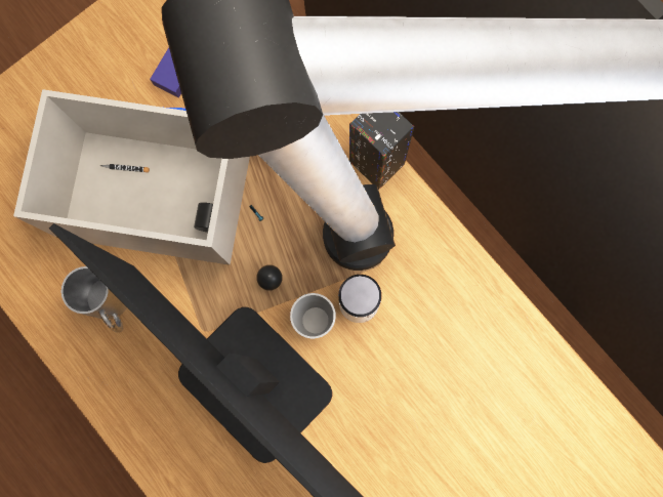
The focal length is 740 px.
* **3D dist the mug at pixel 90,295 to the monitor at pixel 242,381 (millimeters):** 432
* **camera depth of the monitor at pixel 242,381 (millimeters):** 941
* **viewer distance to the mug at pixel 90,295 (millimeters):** 1246
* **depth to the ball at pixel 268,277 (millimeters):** 1204
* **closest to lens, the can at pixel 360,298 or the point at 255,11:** point at 255,11
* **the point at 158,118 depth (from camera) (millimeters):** 1152
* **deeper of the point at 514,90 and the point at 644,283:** point at 644,283
